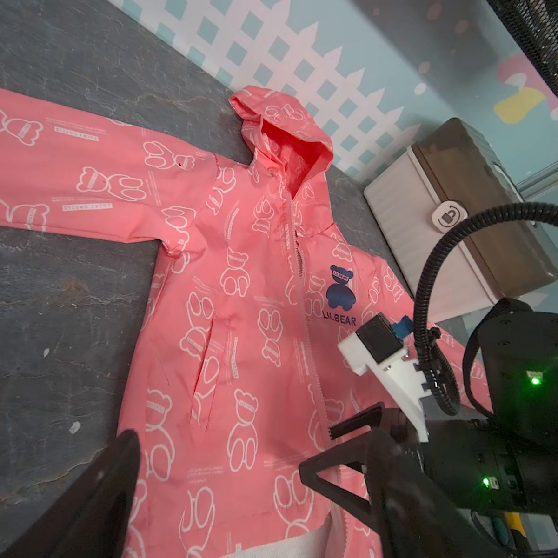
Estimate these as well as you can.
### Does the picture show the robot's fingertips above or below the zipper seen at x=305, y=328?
below

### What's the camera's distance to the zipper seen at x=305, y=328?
15.9in

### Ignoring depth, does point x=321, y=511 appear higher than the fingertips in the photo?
no

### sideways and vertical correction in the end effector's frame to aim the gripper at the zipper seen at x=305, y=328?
3.0in to the right, 6.1in down

